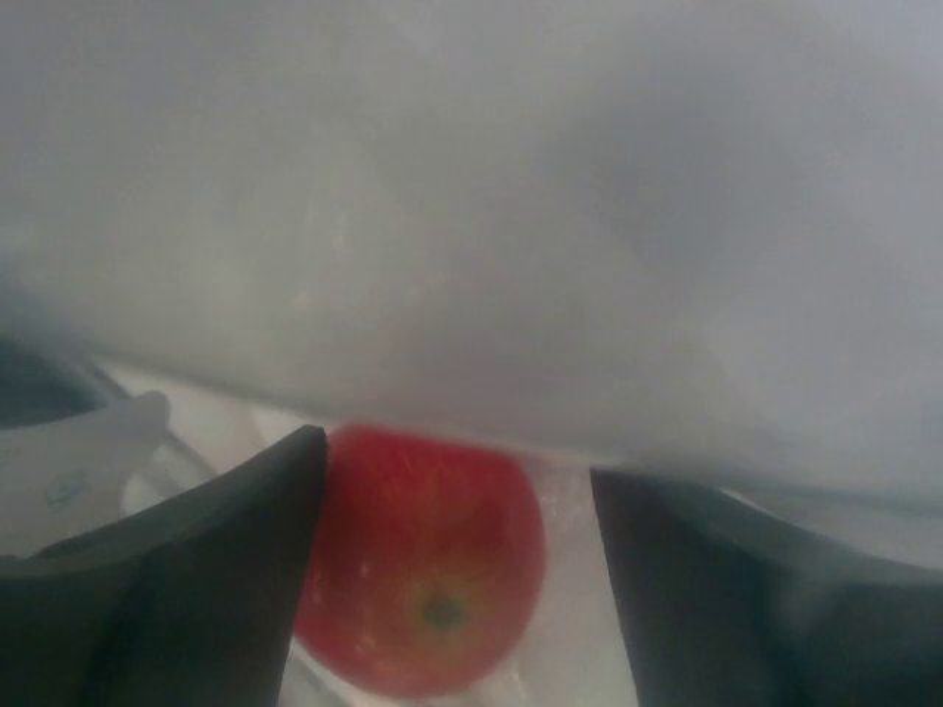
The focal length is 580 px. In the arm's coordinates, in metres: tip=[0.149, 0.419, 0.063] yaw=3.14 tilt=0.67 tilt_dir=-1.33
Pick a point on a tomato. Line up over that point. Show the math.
Tomato: pixel (423, 581)
Going straight down, the gripper lands at: (456, 436)
Offset right in the picture ≈ -0.002 m
Offset up in the picture ≈ -0.024 m
Picture right, in the arm's axes = (cos(yaw), sin(yaw)) = (cos(3.14), sin(3.14)) = (-1.000, 0.002)
Picture up, in the arm's axes = (-sin(yaw), cos(yaw)) = (-0.002, -1.000)
Move = offset right × picture right + offset up × picture up = -0.002 × (-1.000, 0.002) + (-0.024) × (-0.002, -1.000) = (0.002, 0.024) m
Goal = tip + move = (0.149, 0.419) + (0.002, 0.024) = (0.151, 0.443) m
Length of the move = √(0.002² + 0.024²) = 0.024 m
Lined up before the move (within 0.02 m)? 0.024 ≥ 0.02, so no
